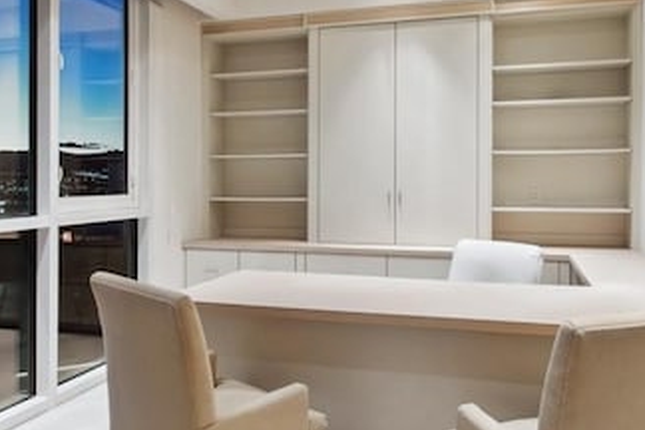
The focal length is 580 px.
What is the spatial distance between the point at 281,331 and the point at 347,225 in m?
2.11

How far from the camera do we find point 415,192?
421 centimetres

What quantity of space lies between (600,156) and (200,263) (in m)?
3.09

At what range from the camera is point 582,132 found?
4.12 metres

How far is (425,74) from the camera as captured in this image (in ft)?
13.6

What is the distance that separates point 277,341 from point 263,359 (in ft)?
0.32

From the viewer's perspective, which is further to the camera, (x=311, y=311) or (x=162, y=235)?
(x=162, y=235)

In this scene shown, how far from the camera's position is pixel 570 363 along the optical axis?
1309 millimetres

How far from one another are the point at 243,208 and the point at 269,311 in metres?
3.03

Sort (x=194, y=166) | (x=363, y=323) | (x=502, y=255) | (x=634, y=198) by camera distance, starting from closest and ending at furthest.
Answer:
(x=363, y=323) < (x=502, y=255) < (x=634, y=198) < (x=194, y=166)

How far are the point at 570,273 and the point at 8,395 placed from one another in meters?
3.36

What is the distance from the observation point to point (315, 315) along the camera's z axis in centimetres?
211

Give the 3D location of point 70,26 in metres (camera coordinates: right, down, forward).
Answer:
(-1.51, -1.14, 3.59)

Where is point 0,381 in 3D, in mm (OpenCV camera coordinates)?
(-1727, 894, 3315)

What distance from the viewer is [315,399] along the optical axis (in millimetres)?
2347

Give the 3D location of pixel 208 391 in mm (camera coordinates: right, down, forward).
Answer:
(-315, 492, 1678)

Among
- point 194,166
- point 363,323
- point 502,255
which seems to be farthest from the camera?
point 194,166

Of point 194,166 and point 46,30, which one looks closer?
point 46,30

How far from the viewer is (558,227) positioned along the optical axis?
4.17 m

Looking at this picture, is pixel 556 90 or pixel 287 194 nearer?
pixel 556 90

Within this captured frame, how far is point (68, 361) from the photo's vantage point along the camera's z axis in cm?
378

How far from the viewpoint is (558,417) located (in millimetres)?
1342

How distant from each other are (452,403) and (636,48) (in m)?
2.85
